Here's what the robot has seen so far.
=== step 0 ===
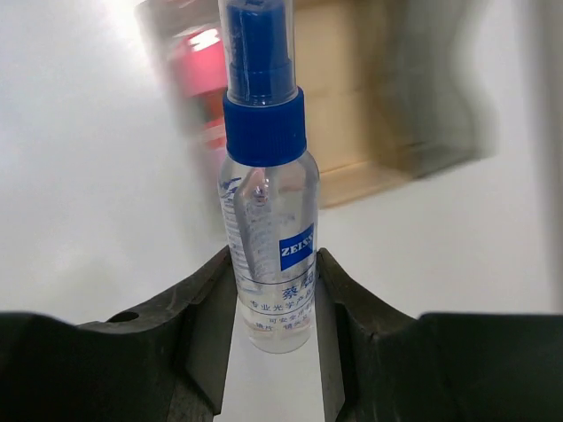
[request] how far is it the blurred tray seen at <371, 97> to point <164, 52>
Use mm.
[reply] about 178mm
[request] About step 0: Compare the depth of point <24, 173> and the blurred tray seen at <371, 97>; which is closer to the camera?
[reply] point <24, 173>
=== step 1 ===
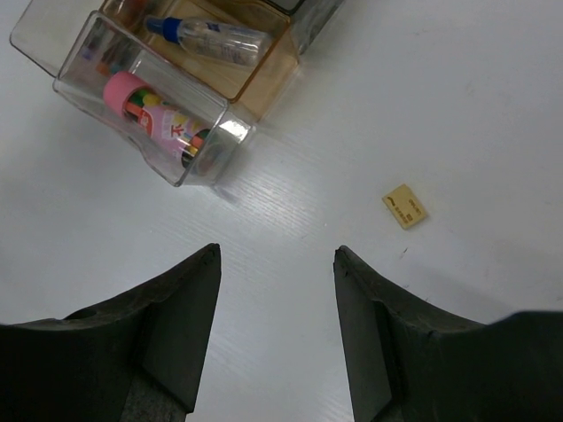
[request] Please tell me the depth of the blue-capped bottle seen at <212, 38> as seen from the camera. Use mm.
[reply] about 322mm
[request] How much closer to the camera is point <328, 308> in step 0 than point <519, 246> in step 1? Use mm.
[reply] 184mm
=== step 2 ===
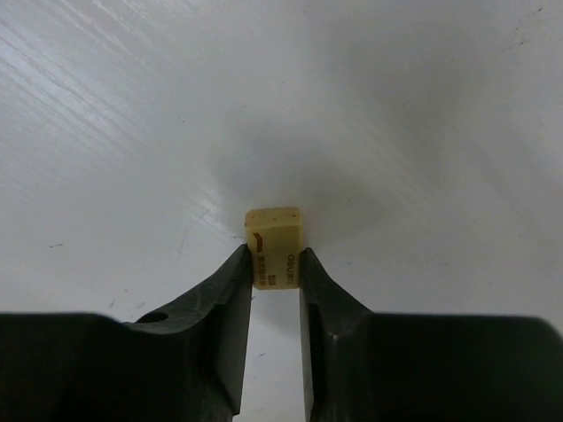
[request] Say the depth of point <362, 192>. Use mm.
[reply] about 138mm
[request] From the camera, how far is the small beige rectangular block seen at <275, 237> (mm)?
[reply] about 137mm
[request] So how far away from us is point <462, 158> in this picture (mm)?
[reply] about 130mm
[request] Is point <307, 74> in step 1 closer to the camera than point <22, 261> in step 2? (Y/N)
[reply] N
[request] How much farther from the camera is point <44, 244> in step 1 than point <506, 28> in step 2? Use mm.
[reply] 274mm
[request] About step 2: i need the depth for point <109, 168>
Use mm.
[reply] about 131mm
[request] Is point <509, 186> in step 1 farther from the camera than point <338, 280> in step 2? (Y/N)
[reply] Y
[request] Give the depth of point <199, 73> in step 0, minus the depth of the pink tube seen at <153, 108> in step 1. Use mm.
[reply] -71mm
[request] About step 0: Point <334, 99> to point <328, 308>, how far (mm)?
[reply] about 256mm
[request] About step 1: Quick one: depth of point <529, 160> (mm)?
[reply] about 275mm
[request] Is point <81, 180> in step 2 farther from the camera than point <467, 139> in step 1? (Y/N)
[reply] N
